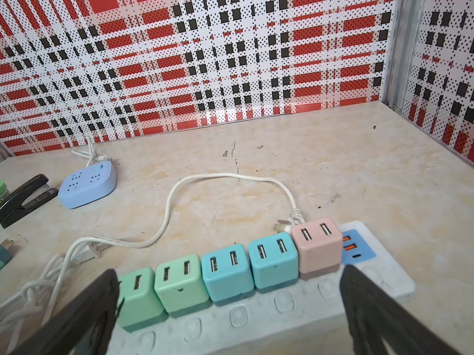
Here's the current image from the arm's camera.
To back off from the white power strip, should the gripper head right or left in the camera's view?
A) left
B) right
A)
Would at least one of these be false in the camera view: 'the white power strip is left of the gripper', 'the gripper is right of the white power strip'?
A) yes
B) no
A)
